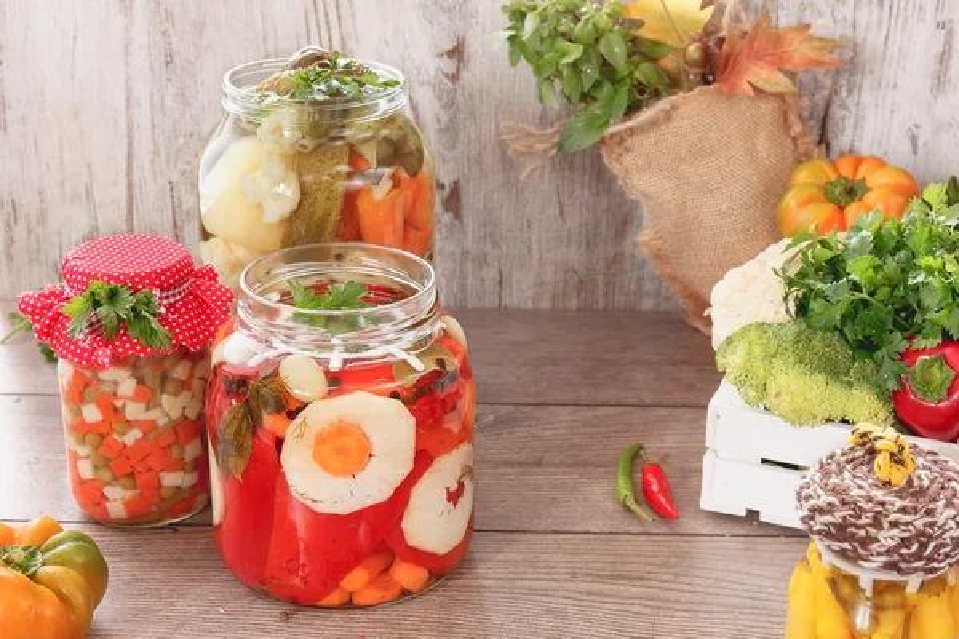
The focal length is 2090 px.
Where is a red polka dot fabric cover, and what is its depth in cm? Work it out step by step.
Pixel: (139, 273)
Edges: (19, 310), (226, 286)
Size in pixels = √((226 - 19)² + (310 - 286)²) = 208 px
Real size ≈ 11.1 cm
Distance from the camera = focal length · real size / size in pixels = 2090 · 11.1 / 208 = 111.5 cm
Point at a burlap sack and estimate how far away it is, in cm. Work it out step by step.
Pixel: (708, 181)
Edges: (670, 286), (737, 95)
Size in pixels = √((737 - 670)² + (286 - 95)²) = 202 px
Real size ≈ 12.8 cm
Distance from the camera = focal length · real size / size in pixels = 2090 · 12.8 / 202 = 132.4 cm
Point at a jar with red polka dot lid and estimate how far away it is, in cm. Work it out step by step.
Pixel: (135, 376)
Edges: (125, 235), (144, 526)
Size in pixels = √((144 - 125)² + (526 - 235)²) = 292 px
Real size ≈ 15.6 cm
Distance from the camera = focal length · real size / size in pixels = 2090 · 15.6 / 292 = 111.7 cm
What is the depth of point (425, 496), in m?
1.076
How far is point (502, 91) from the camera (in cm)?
135.1
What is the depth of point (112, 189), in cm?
139.8
